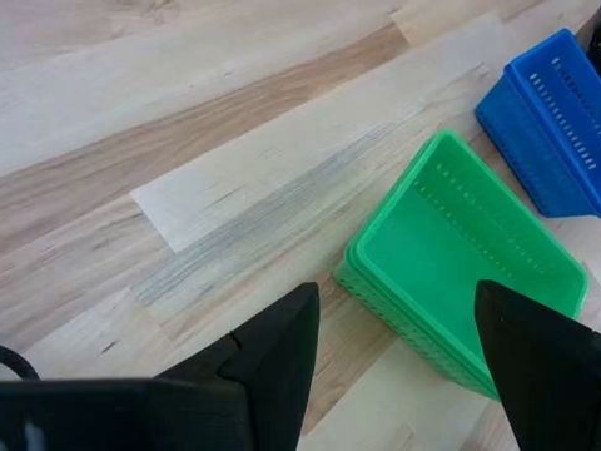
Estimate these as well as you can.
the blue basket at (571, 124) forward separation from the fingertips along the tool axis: 33 centimeters.
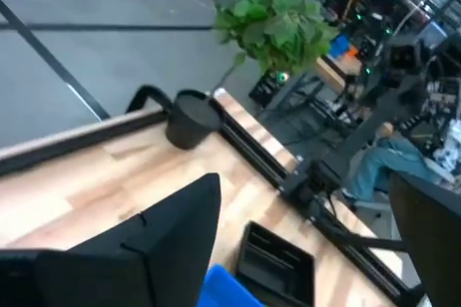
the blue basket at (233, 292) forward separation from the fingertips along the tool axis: 28 centimeters.
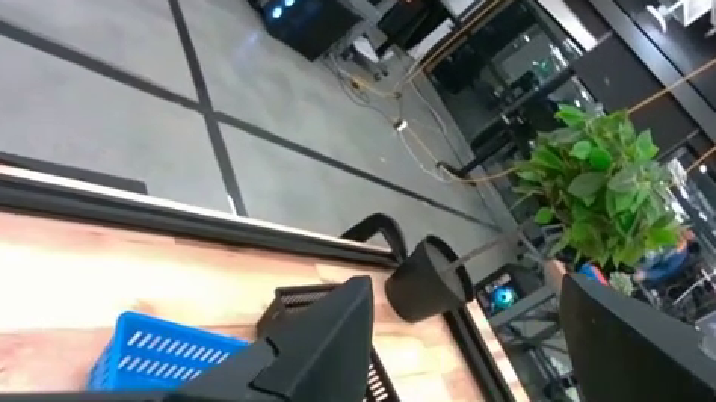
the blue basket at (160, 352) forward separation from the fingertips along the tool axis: 20 centimeters.
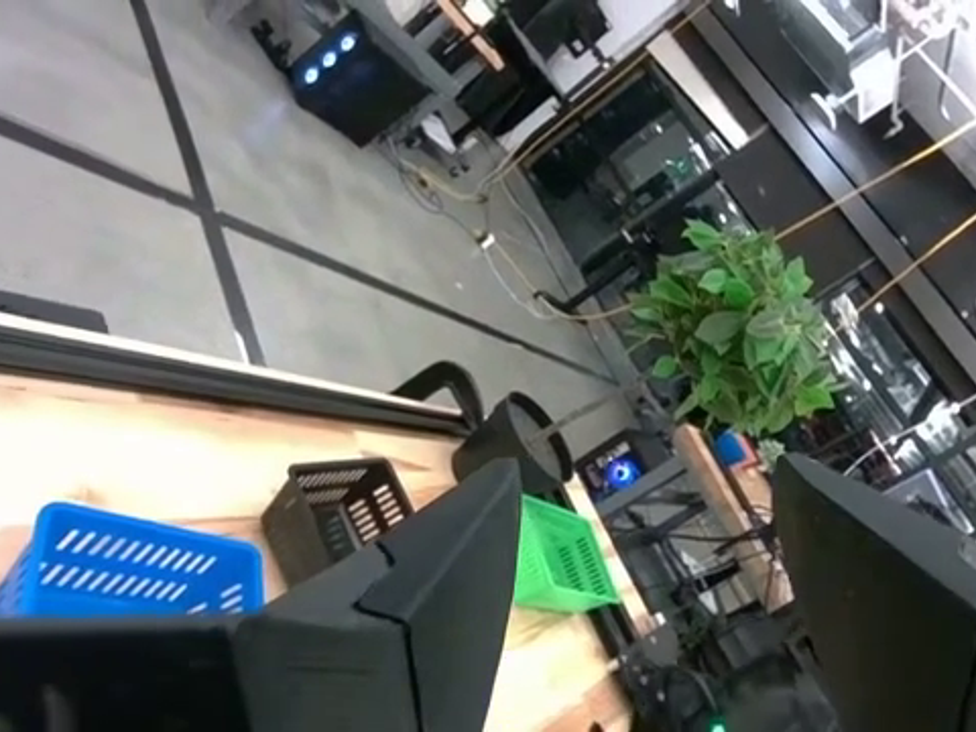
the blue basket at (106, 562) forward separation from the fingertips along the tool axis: 18 centimeters.
